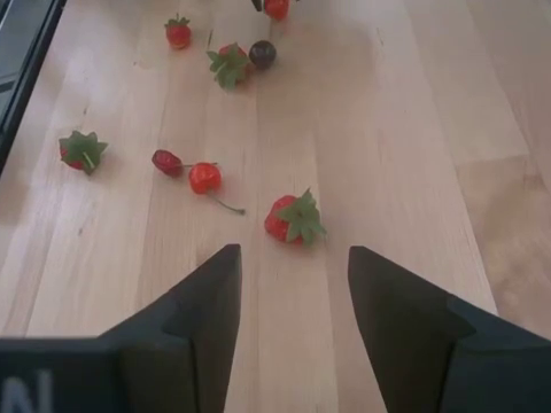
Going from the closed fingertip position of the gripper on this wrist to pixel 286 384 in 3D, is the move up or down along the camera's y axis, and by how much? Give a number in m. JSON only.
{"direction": "down", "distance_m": 0.087}

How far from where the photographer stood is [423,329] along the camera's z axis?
68mm

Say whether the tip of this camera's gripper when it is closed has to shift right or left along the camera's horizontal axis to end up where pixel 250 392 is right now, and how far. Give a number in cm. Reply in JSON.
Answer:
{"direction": "left", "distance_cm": 2.2}

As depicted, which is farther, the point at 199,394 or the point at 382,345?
the point at 382,345

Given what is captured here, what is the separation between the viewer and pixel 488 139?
259 millimetres

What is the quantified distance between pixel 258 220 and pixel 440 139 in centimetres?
14.2

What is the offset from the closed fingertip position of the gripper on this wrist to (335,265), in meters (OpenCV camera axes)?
(0.032, 0.020, 0.135)

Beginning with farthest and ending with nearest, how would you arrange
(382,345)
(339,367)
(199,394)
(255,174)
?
(255,174)
(339,367)
(382,345)
(199,394)

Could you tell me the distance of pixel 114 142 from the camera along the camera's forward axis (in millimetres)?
350

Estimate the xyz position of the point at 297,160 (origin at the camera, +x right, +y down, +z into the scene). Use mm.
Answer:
(17, -36, 290)

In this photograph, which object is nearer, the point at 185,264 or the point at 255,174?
the point at 185,264

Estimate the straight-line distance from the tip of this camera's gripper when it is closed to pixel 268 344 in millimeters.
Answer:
140

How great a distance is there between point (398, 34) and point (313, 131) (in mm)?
120

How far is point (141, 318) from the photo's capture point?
6.3 cm

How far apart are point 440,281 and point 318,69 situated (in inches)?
8.05

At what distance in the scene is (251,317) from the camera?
0.242m

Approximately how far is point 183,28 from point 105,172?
0.565 feet

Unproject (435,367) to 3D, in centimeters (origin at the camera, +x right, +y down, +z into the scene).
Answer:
(2.8, 2.8, 6.5)

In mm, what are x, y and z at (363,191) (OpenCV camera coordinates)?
(62, -11, 264)

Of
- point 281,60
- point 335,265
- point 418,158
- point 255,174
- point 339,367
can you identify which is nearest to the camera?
point 339,367

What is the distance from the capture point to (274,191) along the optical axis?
28.2 centimetres

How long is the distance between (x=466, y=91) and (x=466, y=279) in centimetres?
14.5

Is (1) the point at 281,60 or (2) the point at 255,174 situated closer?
(2) the point at 255,174

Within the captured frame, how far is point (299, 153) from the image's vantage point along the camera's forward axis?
293 millimetres

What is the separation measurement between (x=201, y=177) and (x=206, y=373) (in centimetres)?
22.8

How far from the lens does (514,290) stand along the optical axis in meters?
0.213

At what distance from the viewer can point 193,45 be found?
388 mm
